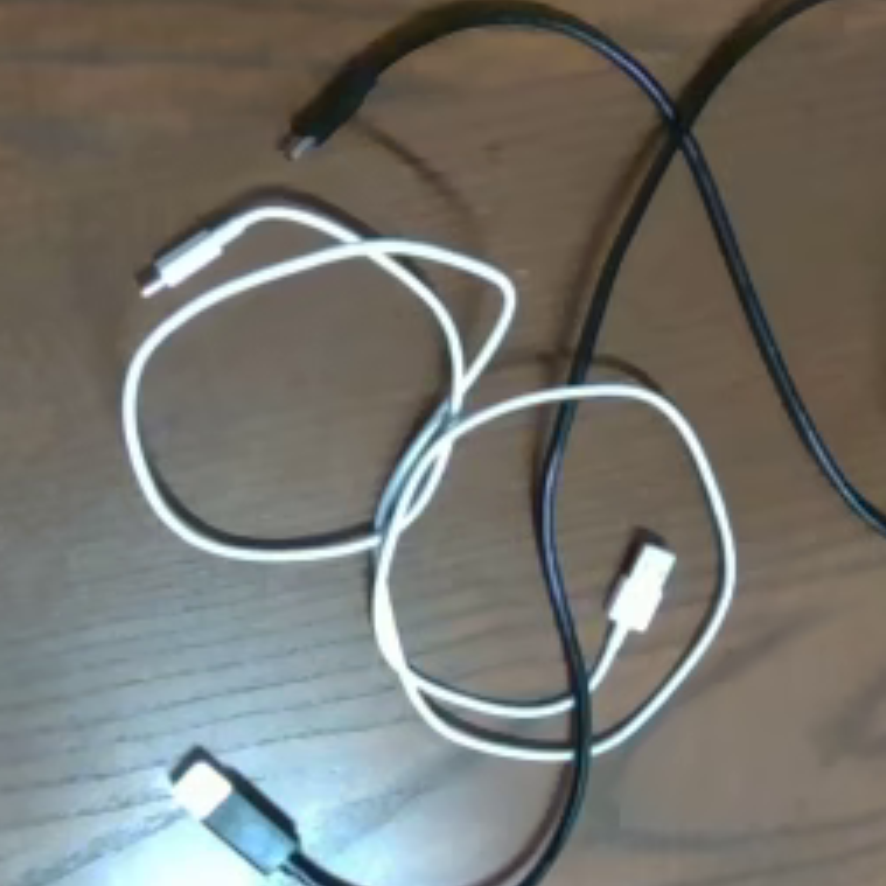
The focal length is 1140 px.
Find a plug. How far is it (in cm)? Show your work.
Pixel: (222, 800)
Endpoints: (179, 765), (290, 856)
Span in pixels = √((290 - 179)² + (856 - 765)²) = 144 px
Physical span ≈ 4.2 cm
Distance from the camera = focal length × physical span / span in pixels = 1140 × 4.2 / 144 = 33.2 cm
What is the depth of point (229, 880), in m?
0.333
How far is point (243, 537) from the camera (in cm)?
31.8
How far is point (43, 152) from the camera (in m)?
0.288
